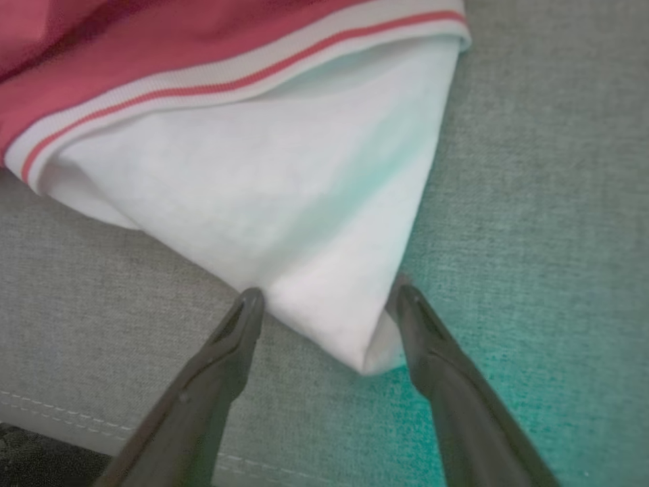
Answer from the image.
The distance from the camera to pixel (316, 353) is 0.101 metres.
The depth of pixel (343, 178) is 0.096 metres.
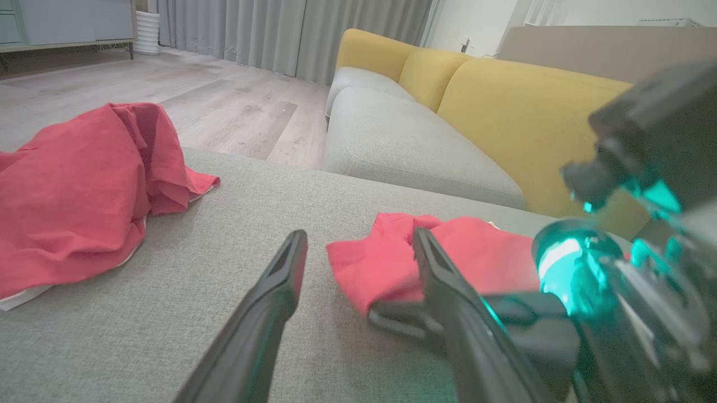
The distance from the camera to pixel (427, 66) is 1.938 metres.
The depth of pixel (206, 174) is 0.342 metres.
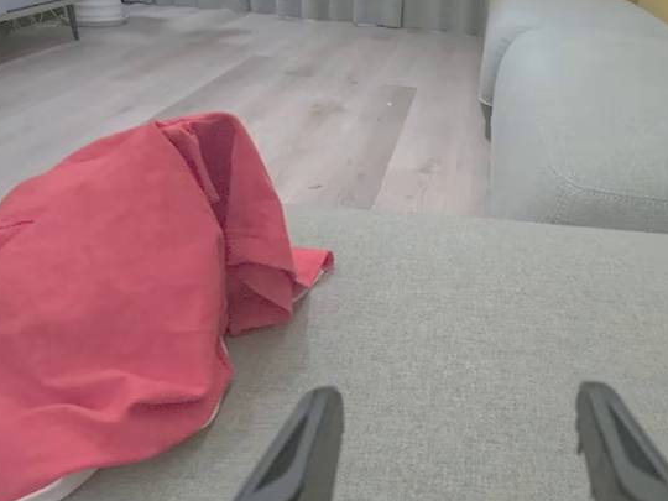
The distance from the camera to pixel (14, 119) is 1.985 metres.
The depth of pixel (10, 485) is 0.237 metres.
